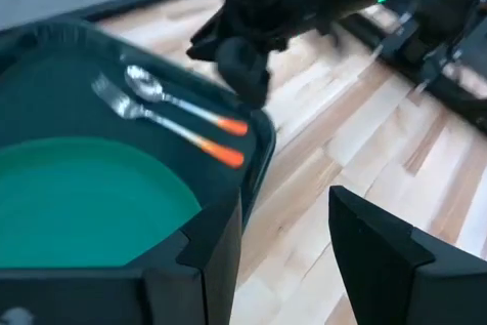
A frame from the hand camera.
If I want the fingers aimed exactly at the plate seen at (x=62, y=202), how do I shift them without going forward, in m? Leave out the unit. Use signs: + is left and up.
[0.193, -0.104]
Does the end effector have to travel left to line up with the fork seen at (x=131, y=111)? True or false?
True
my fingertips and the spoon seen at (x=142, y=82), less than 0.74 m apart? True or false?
True
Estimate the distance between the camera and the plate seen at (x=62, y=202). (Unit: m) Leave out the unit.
0.313
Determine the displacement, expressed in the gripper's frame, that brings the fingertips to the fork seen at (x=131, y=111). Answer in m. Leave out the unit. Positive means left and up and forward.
[0.163, -0.047, 0.302]
